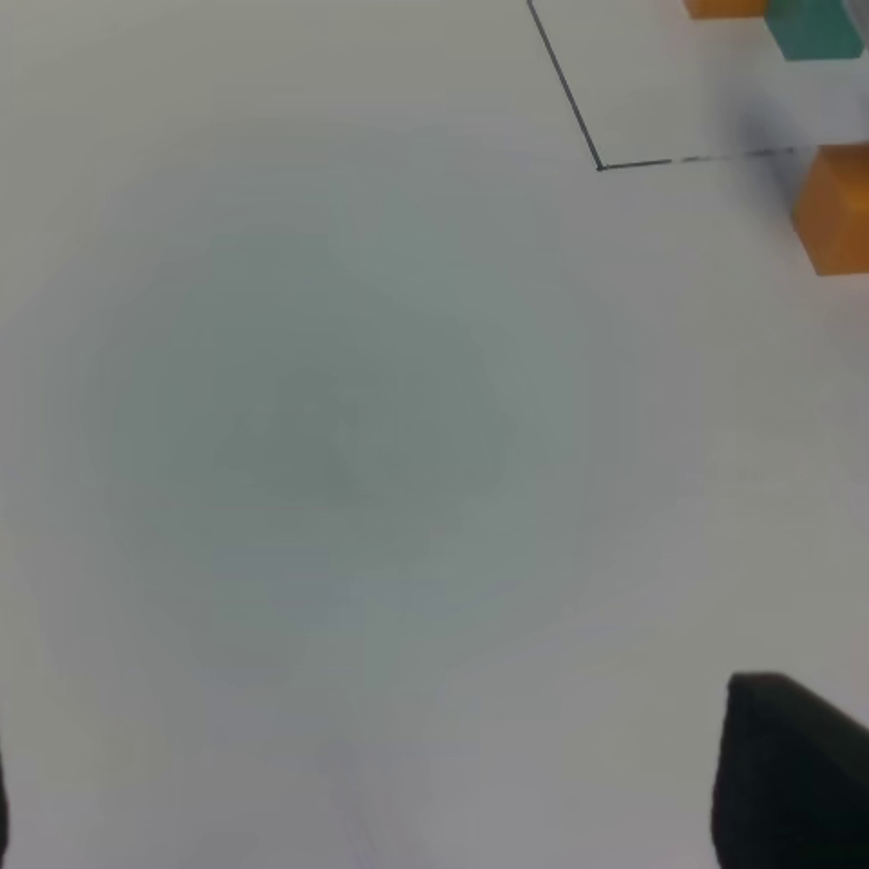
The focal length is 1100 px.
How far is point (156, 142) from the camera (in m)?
0.536
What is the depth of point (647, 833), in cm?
34.4
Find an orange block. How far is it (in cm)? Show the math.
Location: (849, 216)
Opposite edges: (850, 145), (850, 272)
Size in the image = 272 - 145 = 127 px
True size ~ 5.5 cm
Depth = focal length * true size / size in the image = 1100 * 5.5 / 127 = 47.6 cm
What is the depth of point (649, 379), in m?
0.451
